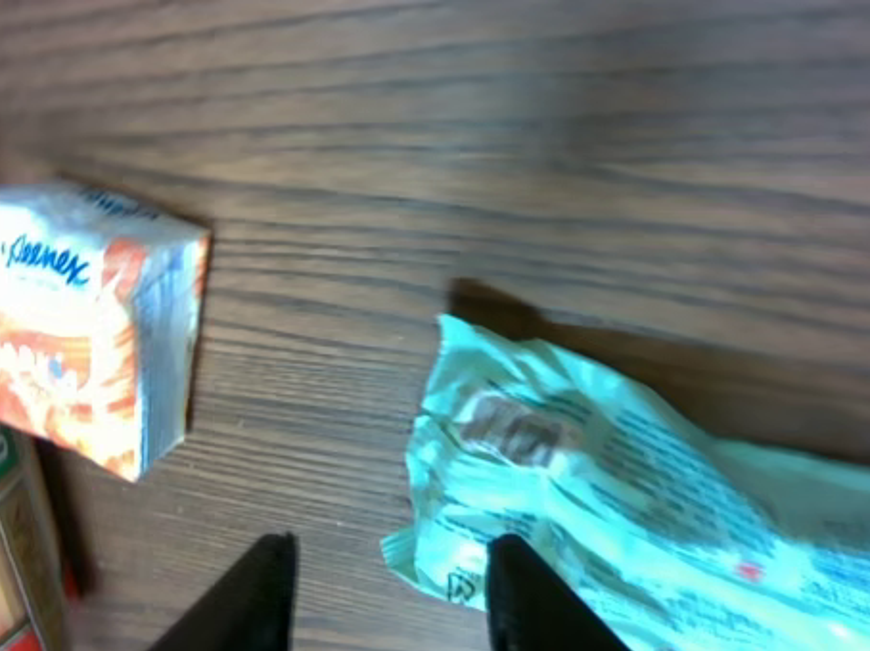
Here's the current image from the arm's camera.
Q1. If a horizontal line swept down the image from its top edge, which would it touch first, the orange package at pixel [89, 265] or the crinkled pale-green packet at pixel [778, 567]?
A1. the orange package

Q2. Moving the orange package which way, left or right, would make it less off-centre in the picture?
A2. right

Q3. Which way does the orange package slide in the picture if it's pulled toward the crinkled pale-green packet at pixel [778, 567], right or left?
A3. right

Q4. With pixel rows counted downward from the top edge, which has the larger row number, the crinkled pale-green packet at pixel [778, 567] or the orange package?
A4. the crinkled pale-green packet

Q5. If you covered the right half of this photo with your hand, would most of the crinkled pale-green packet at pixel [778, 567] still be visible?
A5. no

